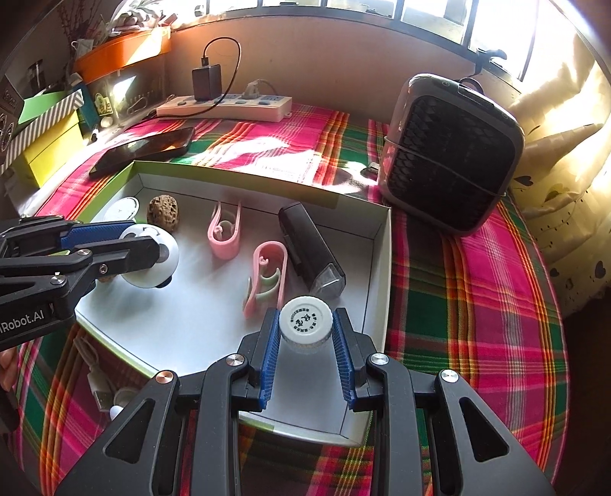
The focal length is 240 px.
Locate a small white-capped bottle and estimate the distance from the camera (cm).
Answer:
(306, 323), 11.0 cm

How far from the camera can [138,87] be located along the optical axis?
0.339m

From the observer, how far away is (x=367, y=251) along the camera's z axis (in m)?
0.174

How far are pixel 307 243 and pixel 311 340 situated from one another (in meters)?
0.059

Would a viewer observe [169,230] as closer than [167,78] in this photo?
Yes

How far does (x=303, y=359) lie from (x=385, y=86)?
0.465 metres

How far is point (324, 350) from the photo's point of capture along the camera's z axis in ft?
0.423

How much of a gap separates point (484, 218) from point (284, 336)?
7.49 inches

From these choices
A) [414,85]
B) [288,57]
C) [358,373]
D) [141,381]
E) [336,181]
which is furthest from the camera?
[288,57]

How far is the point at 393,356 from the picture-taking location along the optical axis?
13.0 centimetres

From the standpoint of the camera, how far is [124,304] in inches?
5.06

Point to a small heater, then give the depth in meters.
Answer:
(451, 157), 0.146 meters

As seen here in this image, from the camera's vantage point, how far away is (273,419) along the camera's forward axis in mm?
103

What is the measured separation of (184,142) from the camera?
0.244 metres

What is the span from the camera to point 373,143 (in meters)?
0.305

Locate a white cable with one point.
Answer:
(96, 385)

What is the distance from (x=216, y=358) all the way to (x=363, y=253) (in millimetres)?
124

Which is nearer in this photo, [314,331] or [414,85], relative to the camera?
[314,331]

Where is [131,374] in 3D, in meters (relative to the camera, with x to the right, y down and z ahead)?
(-0.107, 0.074, 0.103)

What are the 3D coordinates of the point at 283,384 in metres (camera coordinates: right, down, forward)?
(-0.011, 0.071, 0.115)
